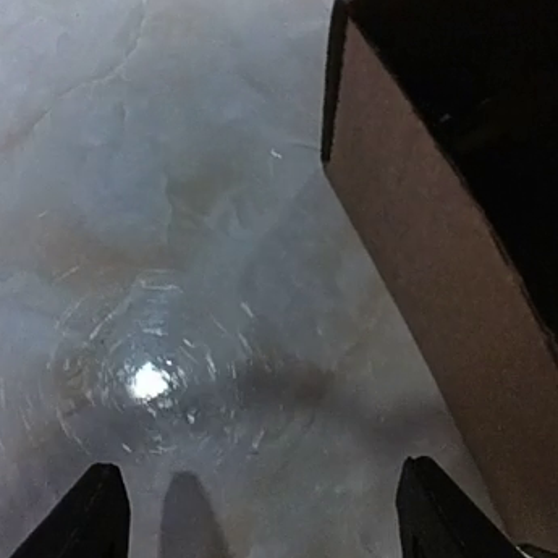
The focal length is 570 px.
Q1. How much further along its pointing direction must the tool tip go to reach the level of the brown cardboard box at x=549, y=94 in millimeters?
A1. 86 millimeters

Q2. If I wanted my jaws lined up with the brown cardboard box, how far would I slide sideways in millimeters?
A2. Right: 86 millimeters

